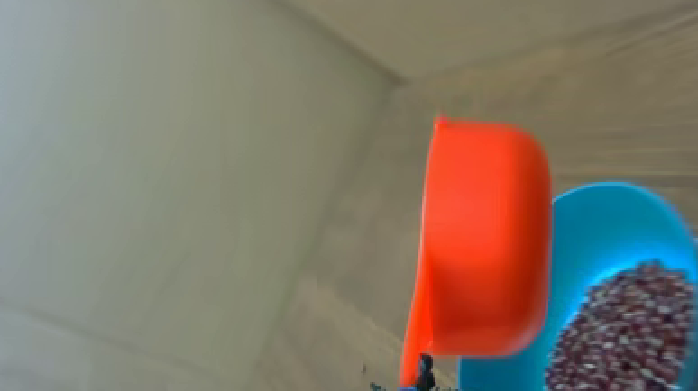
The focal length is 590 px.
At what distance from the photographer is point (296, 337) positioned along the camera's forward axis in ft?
2.970

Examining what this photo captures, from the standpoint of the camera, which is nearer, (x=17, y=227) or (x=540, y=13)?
(x=540, y=13)

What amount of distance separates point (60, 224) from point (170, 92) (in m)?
0.252

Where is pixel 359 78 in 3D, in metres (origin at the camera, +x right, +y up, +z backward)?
(0.023, 0.207, -1.052)

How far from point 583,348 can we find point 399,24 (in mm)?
583

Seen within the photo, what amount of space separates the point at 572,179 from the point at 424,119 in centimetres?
38.2

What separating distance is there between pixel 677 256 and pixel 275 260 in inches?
31.85

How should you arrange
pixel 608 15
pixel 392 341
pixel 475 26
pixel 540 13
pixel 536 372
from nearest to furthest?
1. pixel 536 372
2. pixel 608 15
3. pixel 540 13
4. pixel 392 341
5. pixel 475 26

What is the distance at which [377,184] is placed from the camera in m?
0.901

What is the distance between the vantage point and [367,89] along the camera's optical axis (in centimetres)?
105.9

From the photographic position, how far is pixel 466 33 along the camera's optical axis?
73.6 cm

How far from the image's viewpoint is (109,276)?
3.148 ft

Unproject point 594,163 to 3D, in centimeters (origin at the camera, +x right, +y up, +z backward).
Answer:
(21.1, 2.8, -48.2)

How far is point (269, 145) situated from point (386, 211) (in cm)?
28.7

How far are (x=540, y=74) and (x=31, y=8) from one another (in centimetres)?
69.7

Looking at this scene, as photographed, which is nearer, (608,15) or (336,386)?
(608,15)

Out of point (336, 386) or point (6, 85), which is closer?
point (336, 386)

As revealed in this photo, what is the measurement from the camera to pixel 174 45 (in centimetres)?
93.9

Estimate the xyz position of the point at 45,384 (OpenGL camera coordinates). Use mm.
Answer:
(-459, -292, -955)

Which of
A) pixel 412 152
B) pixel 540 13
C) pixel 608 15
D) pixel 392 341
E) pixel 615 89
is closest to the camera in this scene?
pixel 615 89

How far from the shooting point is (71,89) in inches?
35.56

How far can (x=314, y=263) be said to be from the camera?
0.992 m

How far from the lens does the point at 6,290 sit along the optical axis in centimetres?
91.3
